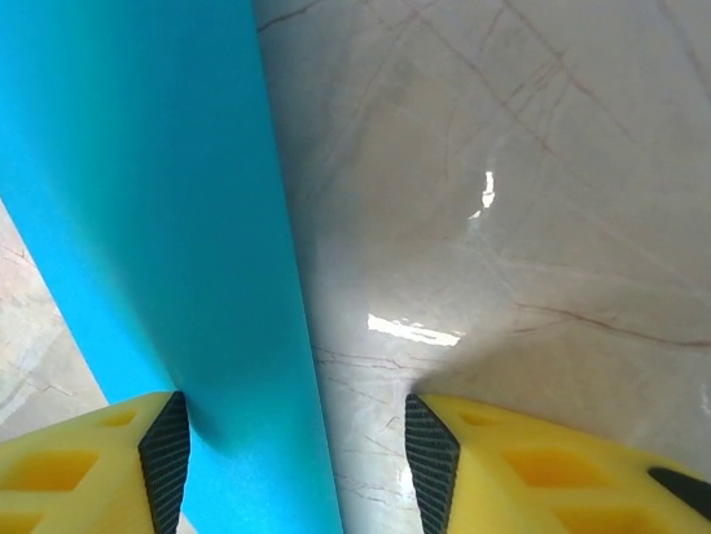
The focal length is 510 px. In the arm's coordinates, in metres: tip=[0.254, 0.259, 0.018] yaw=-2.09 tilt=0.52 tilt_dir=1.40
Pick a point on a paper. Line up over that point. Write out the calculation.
Paper: pixel (128, 173)
Going straight down, the gripper lands at: (319, 382)
Error right in the picture ≈ -0.033 m
Error up in the picture ≈ 0.041 m
Picture right, in the arm's axes = (cos(yaw), sin(yaw)) = (cos(-2.09), sin(-2.09)) = (-0.496, -0.868)
Picture up, in the arm's axes = (-sin(yaw), cos(yaw)) = (0.868, -0.496)
Move = error right * picture right + error up * picture up = -0.033 * (-0.496, -0.868) + 0.041 * (0.868, -0.496) = (0.052, 0.008) m
Goal = tip + move = (0.254, 0.259) + (0.052, 0.008) = (0.306, 0.267) m
Length of the move = sqrt(0.052^2 + 0.008^2) = 0.053 m
Lined up already (within 0.02 m)? 0.053 >= 0.02, so no
